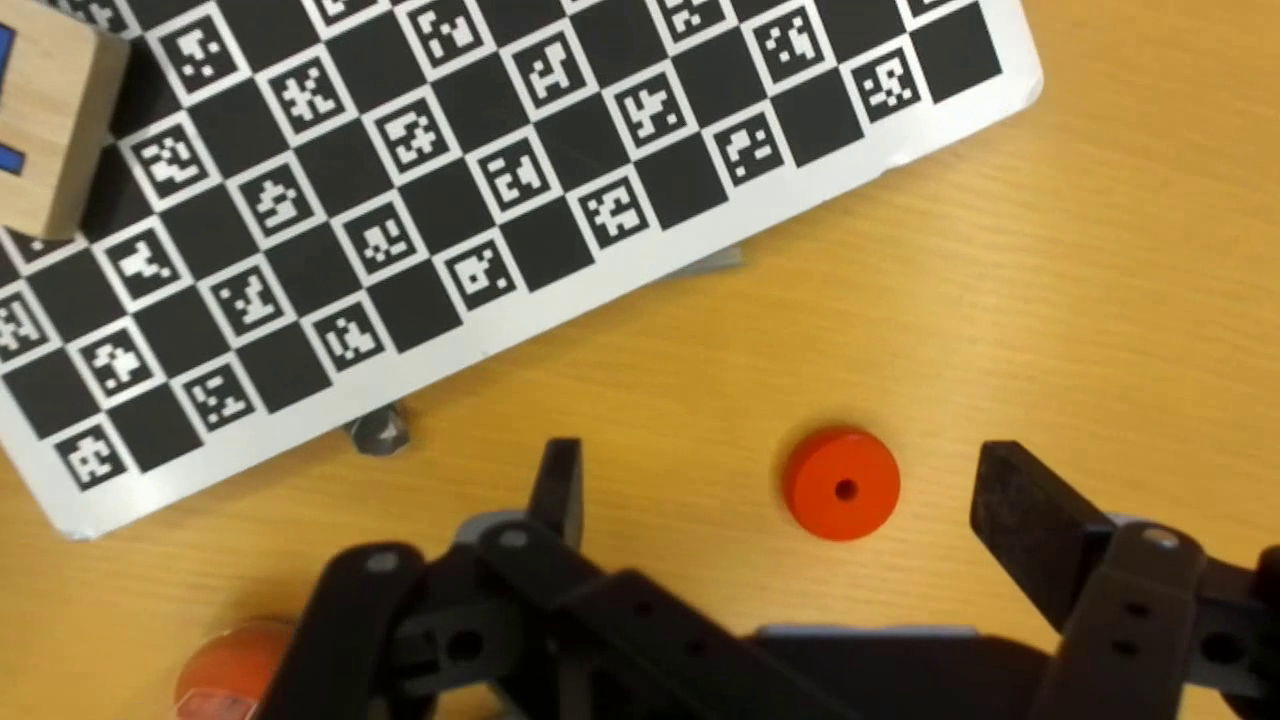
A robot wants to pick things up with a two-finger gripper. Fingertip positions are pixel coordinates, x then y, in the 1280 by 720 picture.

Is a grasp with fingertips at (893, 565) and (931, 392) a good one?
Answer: No

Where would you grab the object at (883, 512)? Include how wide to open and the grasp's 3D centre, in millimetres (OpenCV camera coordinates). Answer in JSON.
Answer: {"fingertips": [[767, 535], [909, 421]], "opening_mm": 59, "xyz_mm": [63, 37, 239]}

